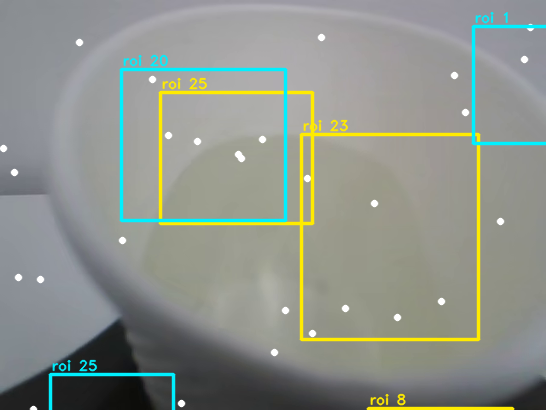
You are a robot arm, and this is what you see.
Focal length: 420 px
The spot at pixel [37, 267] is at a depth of 223 mm.
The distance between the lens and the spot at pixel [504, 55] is 284 mm.
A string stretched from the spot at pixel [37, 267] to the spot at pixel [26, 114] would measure 102 mm.
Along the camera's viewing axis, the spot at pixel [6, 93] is 255 mm out.
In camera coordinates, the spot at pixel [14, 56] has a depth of 243 mm.
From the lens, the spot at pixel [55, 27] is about 236 mm away.
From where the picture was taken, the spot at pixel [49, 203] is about 269 mm away.
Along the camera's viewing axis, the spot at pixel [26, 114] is 265 mm out.
